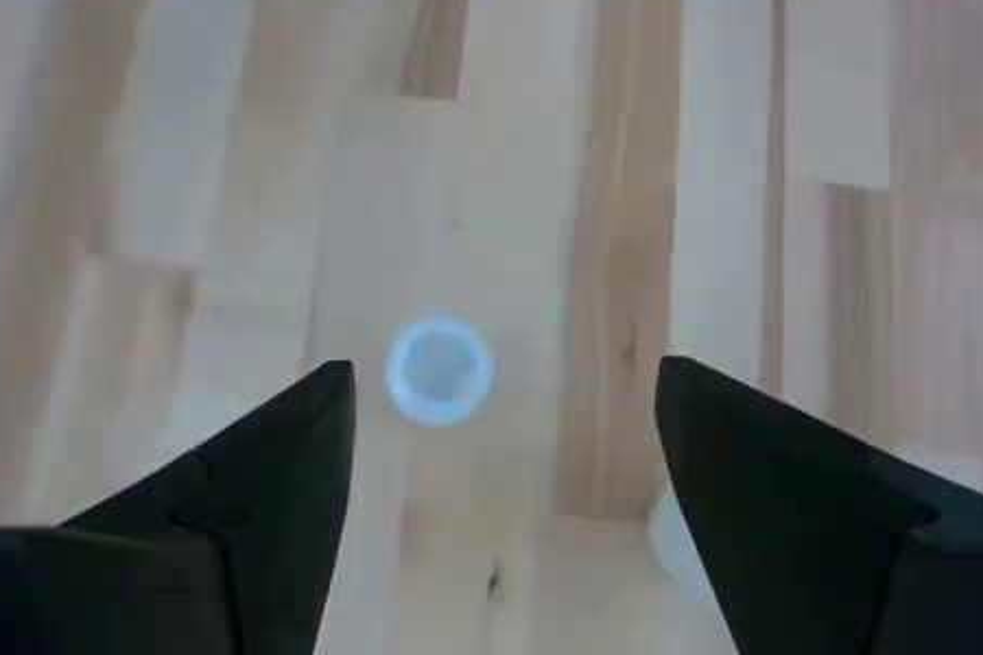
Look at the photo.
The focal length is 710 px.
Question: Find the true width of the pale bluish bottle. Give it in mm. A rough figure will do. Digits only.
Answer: 30

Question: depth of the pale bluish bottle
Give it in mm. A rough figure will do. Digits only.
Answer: 202

